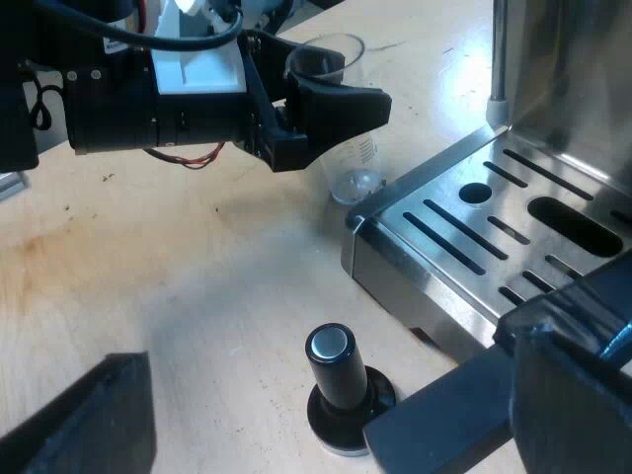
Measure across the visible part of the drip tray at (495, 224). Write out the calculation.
True size ≈ 13.8 cm
Edges: (382, 304), (578, 169)
Size in pixels = sqrt((578 - 382)^2 + (304 - 169)^2) = 238 px
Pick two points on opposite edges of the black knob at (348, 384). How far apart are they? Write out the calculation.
True size ≈ 4.4 cm
Edges: (308, 415), (371, 367)
Size in pixels = sqrt((371 - 308)^2 + (415 - 367)^2) = 79 px
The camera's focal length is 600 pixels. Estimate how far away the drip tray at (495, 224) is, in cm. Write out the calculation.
Distance = focal length * true size / size in pixels = 600 * 13.8 / 238 = 34.8 cm
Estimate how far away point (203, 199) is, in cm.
50.3
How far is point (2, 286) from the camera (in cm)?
48.2
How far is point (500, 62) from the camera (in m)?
0.335
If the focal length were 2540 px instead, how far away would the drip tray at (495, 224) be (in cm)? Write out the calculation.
Distance = focal length * true size / size in pixels = 2540 * 13.8 / 238 = 147.3 cm
